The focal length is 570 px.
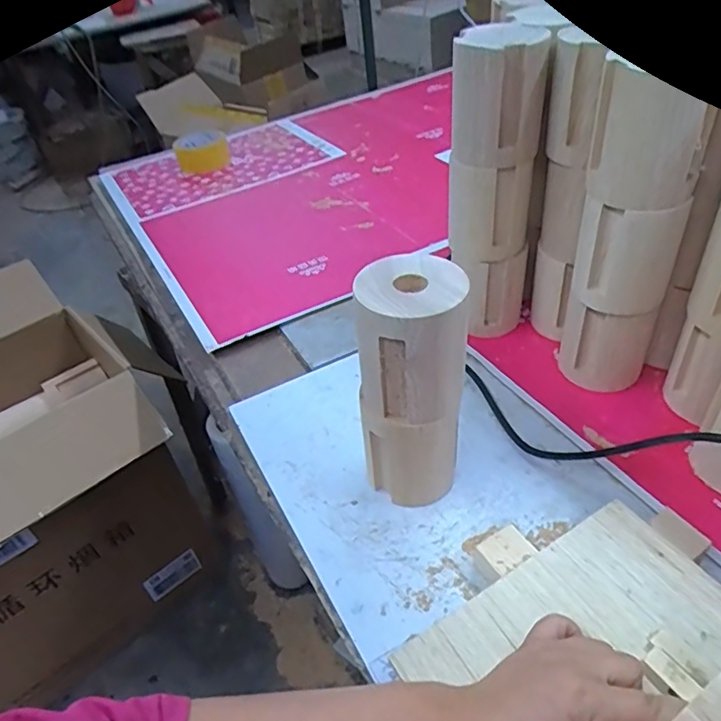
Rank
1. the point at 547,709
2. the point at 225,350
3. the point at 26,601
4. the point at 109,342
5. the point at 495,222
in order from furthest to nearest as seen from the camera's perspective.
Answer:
the point at 109,342, the point at 26,601, the point at 225,350, the point at 495,222, the point at 547,709

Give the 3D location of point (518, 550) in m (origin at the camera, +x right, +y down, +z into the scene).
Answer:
(0.117, 0.140, 0.418)

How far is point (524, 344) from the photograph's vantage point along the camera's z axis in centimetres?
64.0

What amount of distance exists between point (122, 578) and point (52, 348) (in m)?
0.438

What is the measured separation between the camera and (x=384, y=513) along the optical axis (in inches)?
19.03

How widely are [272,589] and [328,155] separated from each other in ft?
2.904

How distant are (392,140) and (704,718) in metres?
1.070

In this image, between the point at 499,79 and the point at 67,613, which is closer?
the point at 499,79

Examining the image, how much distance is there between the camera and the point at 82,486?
2.502 ft

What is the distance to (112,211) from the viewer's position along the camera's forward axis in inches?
47.99

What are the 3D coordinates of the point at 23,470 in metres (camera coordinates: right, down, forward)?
(-0.447, 0.147, 0.755)

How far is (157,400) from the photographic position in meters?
1.262

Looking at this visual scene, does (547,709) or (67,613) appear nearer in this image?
(547,709)

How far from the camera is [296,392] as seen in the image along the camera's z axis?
606mm

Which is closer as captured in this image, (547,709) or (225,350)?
(547,709)

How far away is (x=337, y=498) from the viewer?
1.634ft

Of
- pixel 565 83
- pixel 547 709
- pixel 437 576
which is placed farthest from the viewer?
pixel 565 83

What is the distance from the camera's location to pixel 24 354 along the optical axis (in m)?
1.001

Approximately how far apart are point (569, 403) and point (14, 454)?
0.705 meters

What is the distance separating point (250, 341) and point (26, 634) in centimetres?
67.1

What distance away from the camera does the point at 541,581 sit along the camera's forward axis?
1.295 feet

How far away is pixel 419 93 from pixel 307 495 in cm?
105.7

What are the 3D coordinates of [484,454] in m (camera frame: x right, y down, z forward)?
(0.114, 0.086, 0.520)
